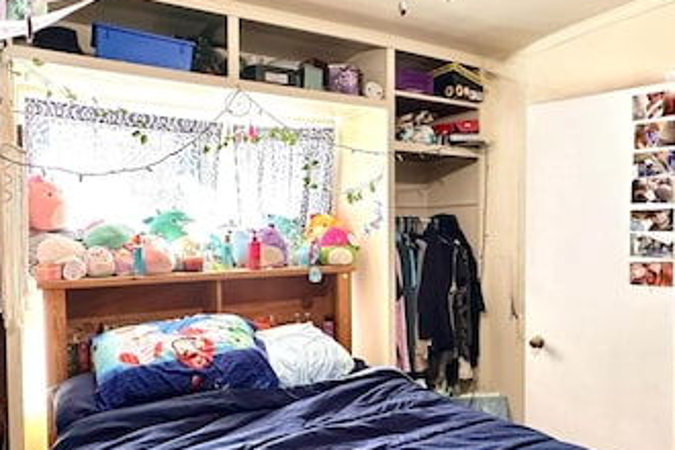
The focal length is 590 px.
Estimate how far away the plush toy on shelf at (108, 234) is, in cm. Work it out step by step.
Opposite edges: (82, 236), (134, 236)
Physical size ≈ 21.8 cm
Size in pixels = 134 - 82 = 52 px
Depth = focal length · physical size / size in pixels = 590 · 21.8 / 52 = 247.3 cm
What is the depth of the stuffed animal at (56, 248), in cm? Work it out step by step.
Opposite edges: (35, 249), (85, 249)
Physical size ≈ 19.7 cm
Size in pixels = 85 - 35 = 50 px
Depth = focal length · physical size / size in pixels = 590 · 19.7 / 50 = 232.5 cm
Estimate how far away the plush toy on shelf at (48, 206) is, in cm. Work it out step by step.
Opposite edges: (41, 175), (41, 232)
Physical size ≈ 22.8 cm
Size in pixels = 232 - 175 = 57 px
Depth = focal length · physical size / size in pixels = 590 · 22.8 / 57 = 236.0 cm
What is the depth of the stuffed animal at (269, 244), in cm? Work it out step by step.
Opposite edges: (271, 224), (271, 267)
Physical size ≈ 20.9 cm
Size in pixels = 267 - 224 = 43 px
Depth = focal length · physical size / size in pixels = 590 · 20.9 / 43 = 286.8 cm
